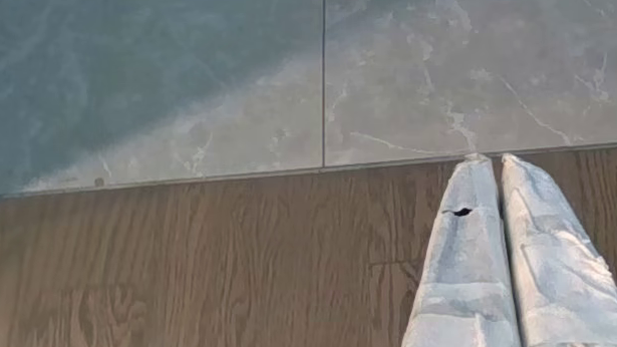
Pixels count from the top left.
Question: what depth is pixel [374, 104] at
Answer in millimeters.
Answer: 873

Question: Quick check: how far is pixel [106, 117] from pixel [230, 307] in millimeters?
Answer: 331

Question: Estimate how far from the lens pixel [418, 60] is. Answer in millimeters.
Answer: 893

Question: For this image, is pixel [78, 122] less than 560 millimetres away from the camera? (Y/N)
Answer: N

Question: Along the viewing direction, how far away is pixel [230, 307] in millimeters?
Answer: 782

